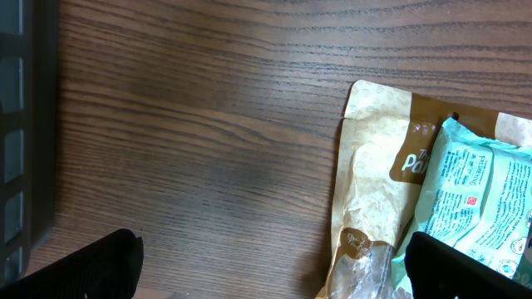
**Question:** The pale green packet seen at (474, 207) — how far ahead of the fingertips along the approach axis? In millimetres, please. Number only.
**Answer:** 70

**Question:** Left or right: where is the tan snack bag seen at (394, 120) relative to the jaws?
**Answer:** right

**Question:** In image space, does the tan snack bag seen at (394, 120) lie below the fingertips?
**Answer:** no

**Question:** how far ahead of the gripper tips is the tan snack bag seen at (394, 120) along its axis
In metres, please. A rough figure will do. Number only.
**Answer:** 0.11

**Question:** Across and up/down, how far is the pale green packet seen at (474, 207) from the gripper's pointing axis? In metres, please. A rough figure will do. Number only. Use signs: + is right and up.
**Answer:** (+0.14, -0.04)

